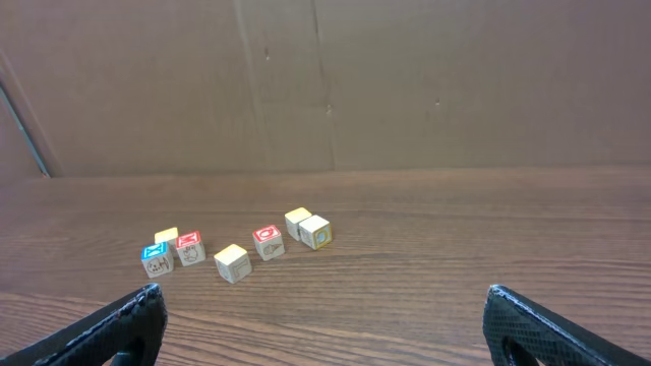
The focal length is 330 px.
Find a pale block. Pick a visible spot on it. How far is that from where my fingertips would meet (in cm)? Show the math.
Where the fingertips would meet: pixel (321, 302), depth ≈ 9.5 cm
Pale block: pixel (231, 258), depth ≈ 39.0 cm
Ahead = object depth - fingertip depth = 39.0 - 9.5 = 29.5 cm
Right of the fingertips ≈ -10.8 cm
Down from the fingertips ≈ 5.7 cm
Straight-line distance = sqrt(ahead^2 + right^2 + down^2) = sqrt(29.5^2 + (-10.8)^2 + 5.7^2) = 31.9 cm
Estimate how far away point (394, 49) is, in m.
0.541
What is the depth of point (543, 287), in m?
0.324
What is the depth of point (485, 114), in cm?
54.5
